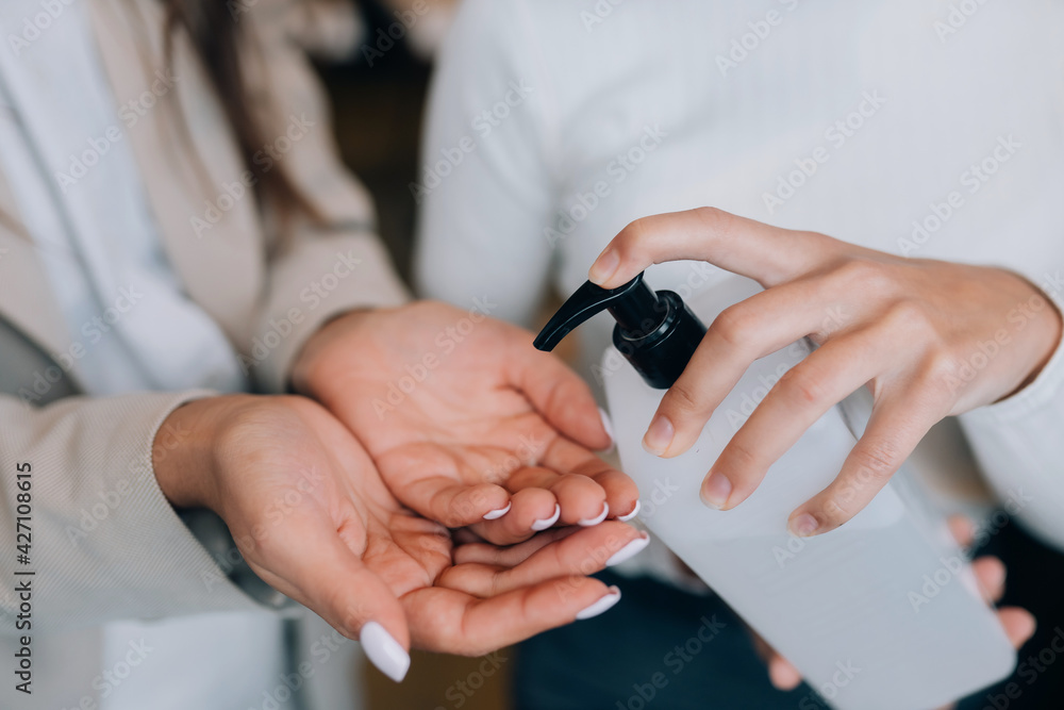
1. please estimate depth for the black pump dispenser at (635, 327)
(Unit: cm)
Approx. 27.9 centimeters.
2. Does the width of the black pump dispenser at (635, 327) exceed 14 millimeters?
Yes.
